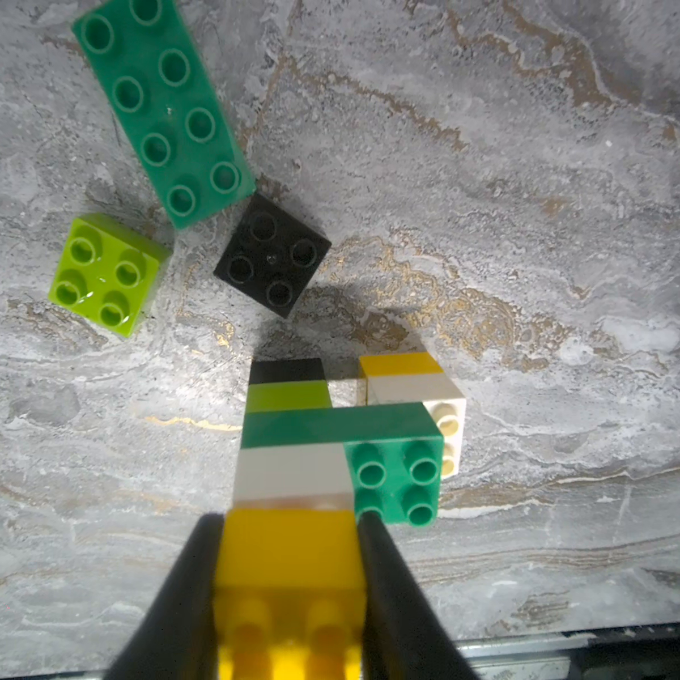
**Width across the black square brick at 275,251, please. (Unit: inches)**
The black square brick at 275,251: about 1.2 in.

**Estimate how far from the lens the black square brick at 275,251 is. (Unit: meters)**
Approximately 0.134 m.

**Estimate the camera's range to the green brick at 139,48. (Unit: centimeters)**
Roughly 11.4 cm.

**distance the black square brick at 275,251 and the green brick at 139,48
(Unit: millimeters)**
The distance is about 69 mm.

